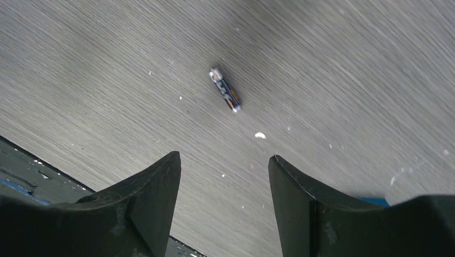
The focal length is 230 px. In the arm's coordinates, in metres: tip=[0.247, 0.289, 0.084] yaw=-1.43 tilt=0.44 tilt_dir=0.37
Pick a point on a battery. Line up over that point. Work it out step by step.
Battery: pixel (226, 90)
Spot straight below the gripper: (234, 112)
Error right in the picture ≈ -0.007 m
Error up in the picture ≈ 0.023 m
Picture right, in the arm's axes = (cos(yaw), sin(yaw)) = (cos(-1.43), sin(-1.43)) = (0.140, -0.990)
Picture up, in the arm's axes = (-sin(yaw), cos(yaw)) = (0.990, 0.140)
Move = error right × picture right + error up × picture up = -0.007 × (0.140, -0.990) + 0.023 × (0.990, 0.140) = (0.022, 0.010) m
Target = tip + move = (0.247, 0.289) + (0.022, 0.010) = (0.269, 0.299) m
Length of the move = √(0.022² + 0.010²) = 0.024 m
Lined up before moving (within 0.02 m)? 0.024 ≥ 0.02, so no
